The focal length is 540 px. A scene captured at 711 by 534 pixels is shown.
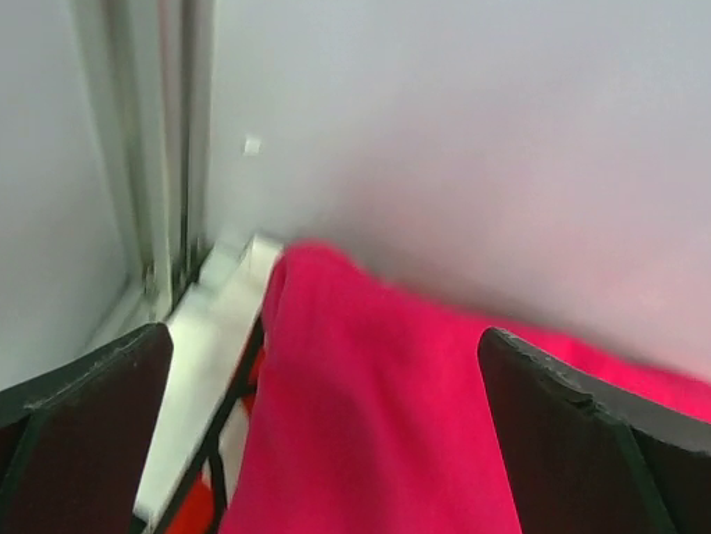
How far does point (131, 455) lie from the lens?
120 millimetres

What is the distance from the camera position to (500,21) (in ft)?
0.458

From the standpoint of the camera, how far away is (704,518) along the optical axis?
6.3 cm

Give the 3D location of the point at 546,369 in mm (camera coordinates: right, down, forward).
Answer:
(40, 21, 114)

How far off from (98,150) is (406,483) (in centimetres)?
15.7

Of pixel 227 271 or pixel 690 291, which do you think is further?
pixel 227 271

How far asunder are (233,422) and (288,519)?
5.5cm

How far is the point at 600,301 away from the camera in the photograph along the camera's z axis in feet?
0.733

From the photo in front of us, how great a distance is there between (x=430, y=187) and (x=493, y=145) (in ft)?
0.107

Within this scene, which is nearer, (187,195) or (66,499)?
(66,499)

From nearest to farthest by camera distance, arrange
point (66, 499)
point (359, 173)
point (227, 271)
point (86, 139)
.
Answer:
point (66, 499) → point (86, 139) → point (359, 173) → point (227, 271)

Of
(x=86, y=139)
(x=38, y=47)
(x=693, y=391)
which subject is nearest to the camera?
(x=38, y=47)

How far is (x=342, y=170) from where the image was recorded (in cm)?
21.1

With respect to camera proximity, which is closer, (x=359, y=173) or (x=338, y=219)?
(x=359, y=173)

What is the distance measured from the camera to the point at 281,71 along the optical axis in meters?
0.179

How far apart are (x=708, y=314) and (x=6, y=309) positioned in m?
0.258

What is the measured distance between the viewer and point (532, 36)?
140 millimetres

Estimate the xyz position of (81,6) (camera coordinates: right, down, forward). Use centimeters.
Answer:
(-7.1, -6.8, 13.8)

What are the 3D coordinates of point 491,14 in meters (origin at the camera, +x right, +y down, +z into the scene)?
(0.034, -0.064, 0.139)

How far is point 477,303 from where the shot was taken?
0.850 feet

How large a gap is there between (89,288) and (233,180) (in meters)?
0.088

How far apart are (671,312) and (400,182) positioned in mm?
117

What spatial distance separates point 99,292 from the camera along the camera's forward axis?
269mm
